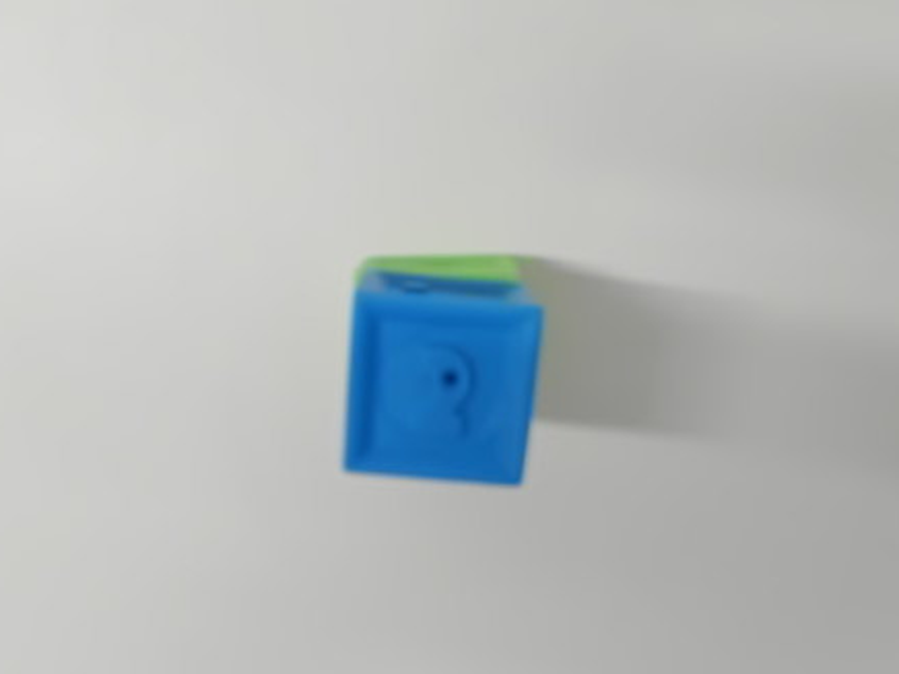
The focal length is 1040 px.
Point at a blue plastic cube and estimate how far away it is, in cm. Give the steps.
Position in the image: (444, 349)
Edge pixels: (351, 369), (534, 385)
Span in the image = √((534 - 351)² + (385 - 369)²) = 184 px
Actual span ≈ 5.2 cm
Distance from the camera = focal length · actual span / span in the image = 1040 · 5.2 / 184 = 29.4 cm
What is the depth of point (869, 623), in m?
0.422
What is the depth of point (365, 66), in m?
0.366
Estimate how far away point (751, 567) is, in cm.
41.5
